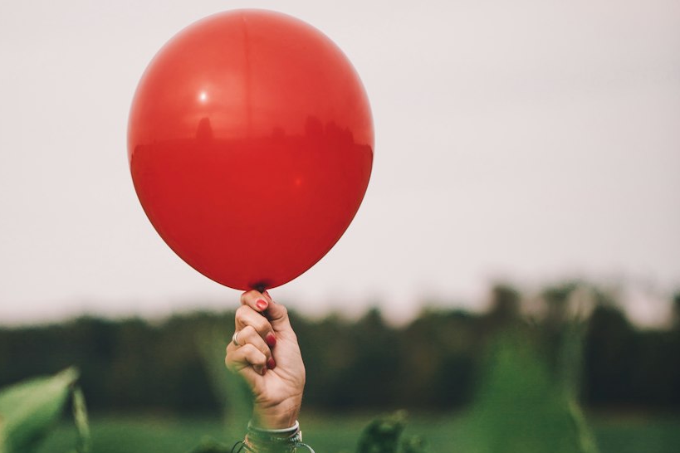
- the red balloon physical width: 0.25 m
